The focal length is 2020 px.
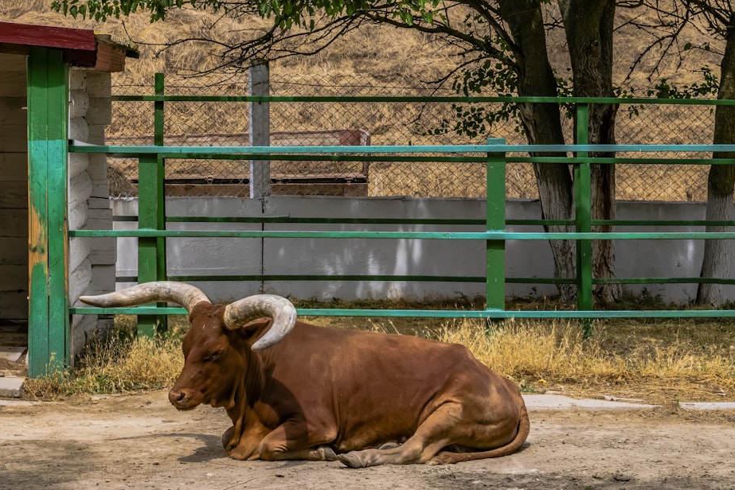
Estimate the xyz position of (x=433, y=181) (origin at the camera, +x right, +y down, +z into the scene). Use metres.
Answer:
(1.26, -1.21, 38.65)

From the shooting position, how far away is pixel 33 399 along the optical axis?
13859 millimetres

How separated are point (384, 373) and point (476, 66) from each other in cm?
4538

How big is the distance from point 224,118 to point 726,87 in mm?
25253

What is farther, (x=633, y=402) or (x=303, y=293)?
(x=303, y=293)

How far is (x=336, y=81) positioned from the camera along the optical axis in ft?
166

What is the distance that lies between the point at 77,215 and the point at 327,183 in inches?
526

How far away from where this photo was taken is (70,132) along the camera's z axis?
14.9 metres

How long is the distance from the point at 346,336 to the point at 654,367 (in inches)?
184

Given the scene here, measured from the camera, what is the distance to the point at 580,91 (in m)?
20.3

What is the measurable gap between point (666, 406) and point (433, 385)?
3279mm

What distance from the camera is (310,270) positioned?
22.6 metres

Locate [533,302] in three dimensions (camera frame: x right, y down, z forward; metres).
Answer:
(1.82, 0.63, 22.15)

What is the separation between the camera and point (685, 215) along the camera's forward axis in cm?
2292

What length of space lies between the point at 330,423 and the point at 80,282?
496 cm

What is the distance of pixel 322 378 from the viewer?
1090 centimetres

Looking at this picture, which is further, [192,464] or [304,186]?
[304,186]

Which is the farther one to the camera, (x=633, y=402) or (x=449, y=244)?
(x=449, y=244)

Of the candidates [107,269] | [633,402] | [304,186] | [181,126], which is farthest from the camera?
[181,126]

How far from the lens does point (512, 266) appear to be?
75.3 feet

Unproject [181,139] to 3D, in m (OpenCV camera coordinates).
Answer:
(-3.34, -1.90, 36.45)

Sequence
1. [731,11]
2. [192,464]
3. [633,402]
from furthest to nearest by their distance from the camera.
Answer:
[731,11], [633,402], [192,464]

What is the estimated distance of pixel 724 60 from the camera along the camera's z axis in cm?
2188
